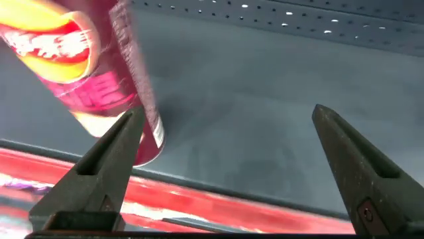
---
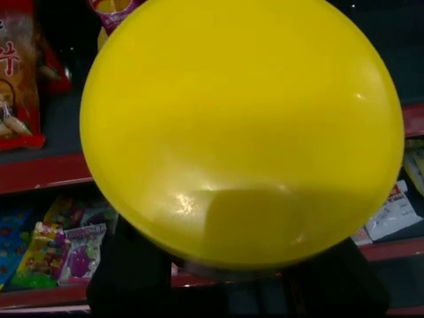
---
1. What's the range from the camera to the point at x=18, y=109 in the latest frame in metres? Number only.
0.376
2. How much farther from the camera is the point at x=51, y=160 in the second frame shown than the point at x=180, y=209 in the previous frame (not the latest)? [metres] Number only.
0.132
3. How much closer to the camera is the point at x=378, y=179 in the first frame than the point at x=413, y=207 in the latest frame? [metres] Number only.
0.656
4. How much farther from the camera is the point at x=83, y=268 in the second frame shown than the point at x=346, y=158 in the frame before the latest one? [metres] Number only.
0.560
